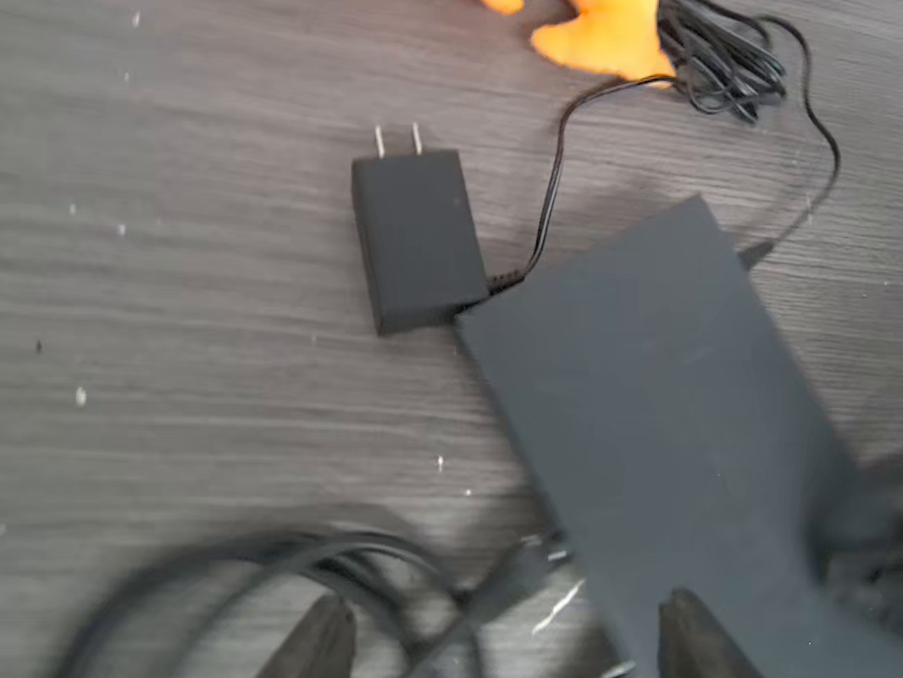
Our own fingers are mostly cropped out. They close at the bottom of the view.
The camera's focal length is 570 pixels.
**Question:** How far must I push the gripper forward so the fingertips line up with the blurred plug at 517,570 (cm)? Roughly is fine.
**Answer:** ~6cm

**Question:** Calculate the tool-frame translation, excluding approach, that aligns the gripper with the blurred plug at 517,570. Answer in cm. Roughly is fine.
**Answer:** right: 1cm and down: 6cm

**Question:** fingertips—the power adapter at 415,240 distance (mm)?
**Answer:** ~114mm

